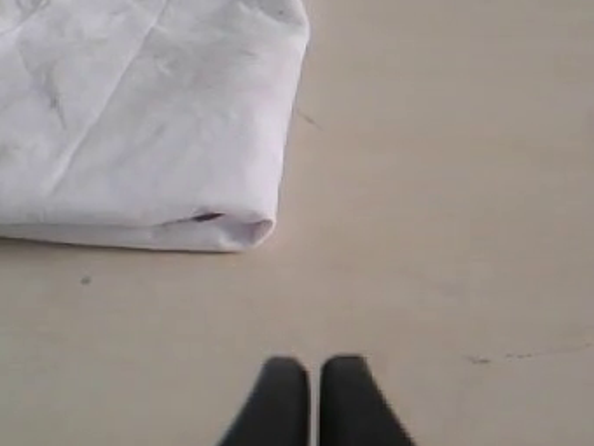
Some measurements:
Along the camera's viewing axis, point (566, 296) is 37.0 cm out.
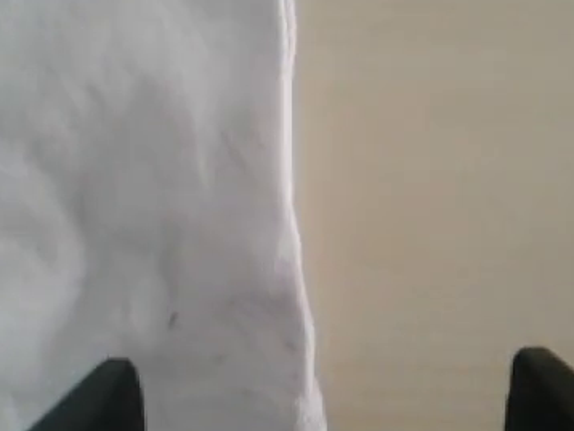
Along the camera's viewing axis, point (42, 241) is 19.9 cm out.
